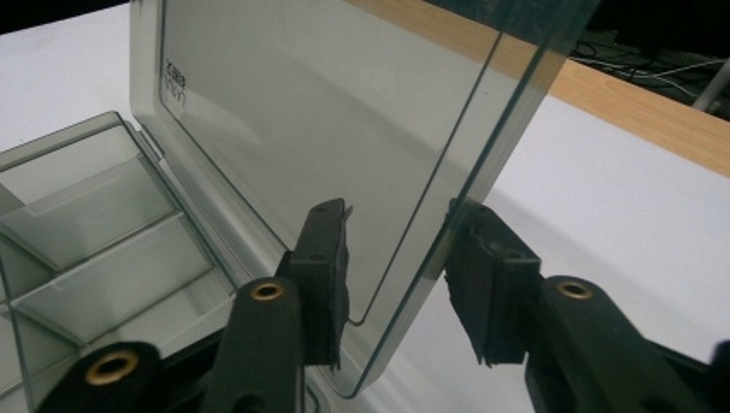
- camera-to-surface at (88, 200) distance: 173 millimetres
- the surface at (698, 21) camera depth: 1404 millimetres
- estimated depth of the surface at (179, 233): 158 millimetres
